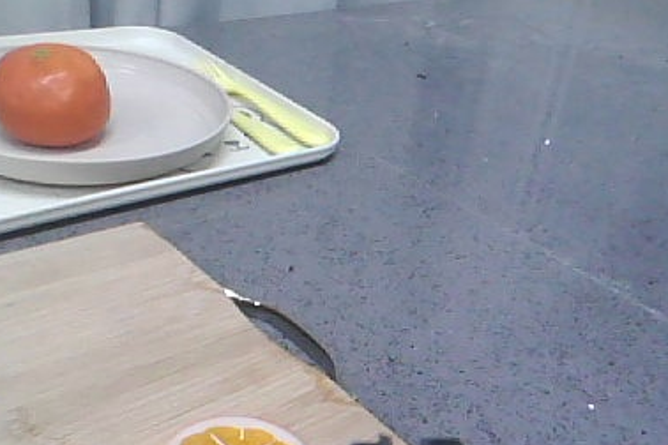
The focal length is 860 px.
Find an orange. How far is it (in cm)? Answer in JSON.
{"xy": [46, 89], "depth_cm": 52.6}
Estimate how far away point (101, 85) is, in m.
0.552
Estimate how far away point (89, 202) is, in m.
0.501
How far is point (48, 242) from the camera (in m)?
0.480
